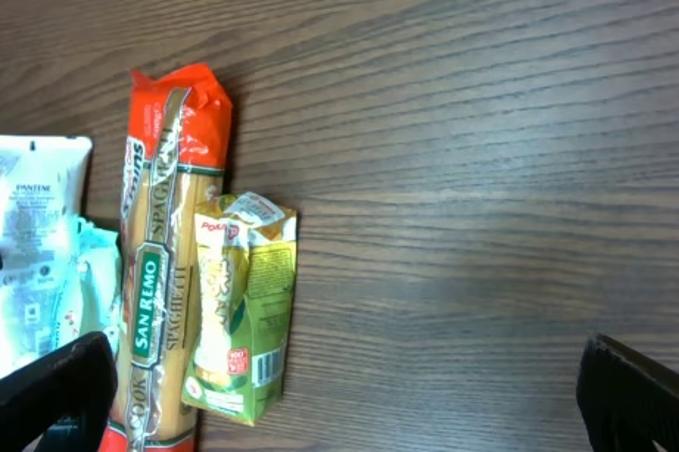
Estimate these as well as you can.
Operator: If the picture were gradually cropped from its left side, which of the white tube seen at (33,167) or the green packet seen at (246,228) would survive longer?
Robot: the green packet
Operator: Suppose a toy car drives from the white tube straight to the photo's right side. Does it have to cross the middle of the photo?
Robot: yes
